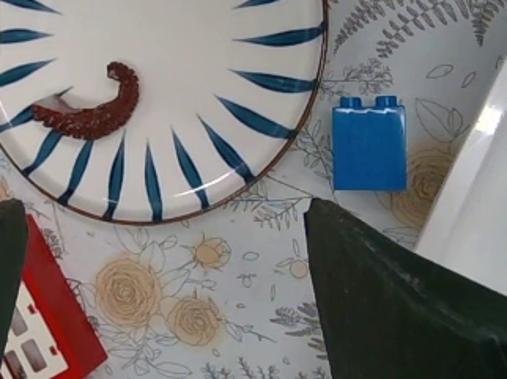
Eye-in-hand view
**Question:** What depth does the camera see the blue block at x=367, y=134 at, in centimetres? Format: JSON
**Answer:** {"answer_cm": 27.7}

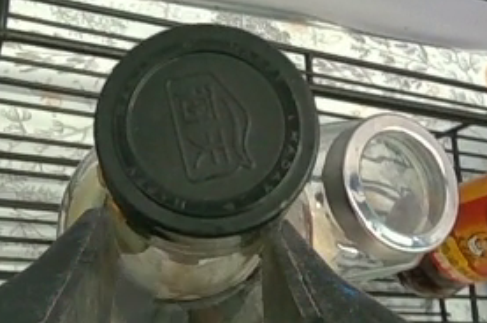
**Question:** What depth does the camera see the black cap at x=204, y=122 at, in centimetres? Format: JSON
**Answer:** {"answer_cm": 10.3}

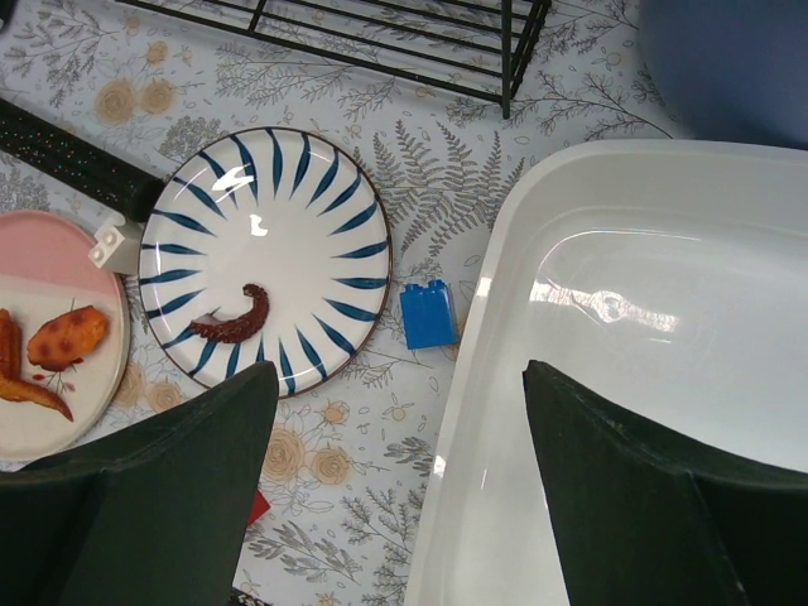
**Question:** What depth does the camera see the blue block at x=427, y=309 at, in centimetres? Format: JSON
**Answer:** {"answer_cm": 32.2}

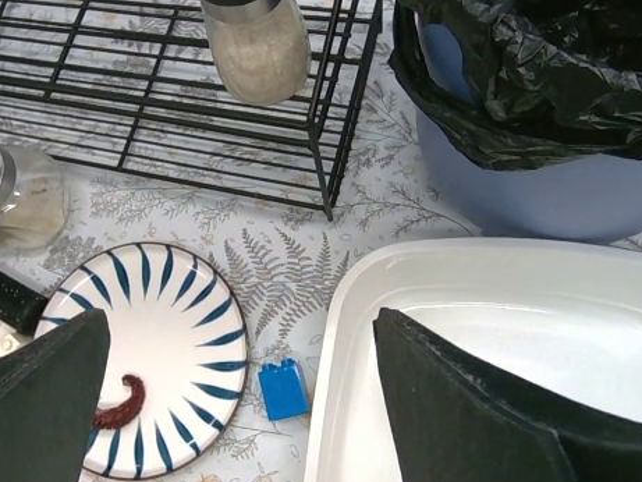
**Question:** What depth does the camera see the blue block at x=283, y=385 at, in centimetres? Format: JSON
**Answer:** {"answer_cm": 42.2}

